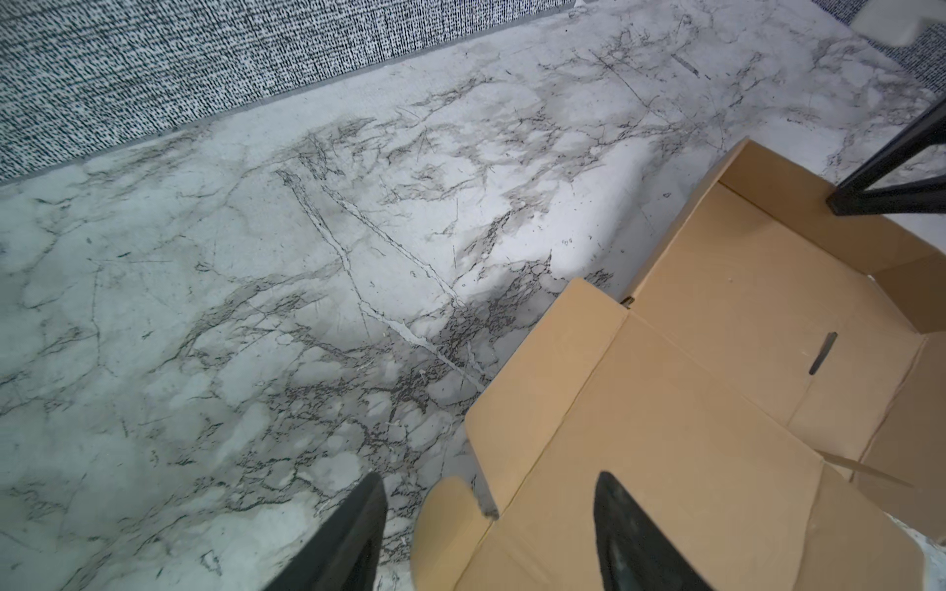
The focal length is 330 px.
> How far does the arm still need to advance before the fingertips are even with the tan corrugated-cardboard paper box at pixel (681, 392)?
A) 11.8 cm
B) 6.1 cm
A
> Tell me whether the tan corrugated-cardboard paper box at pixel (681, 392) sits left of the fingers.
A) Yes
B) No
B
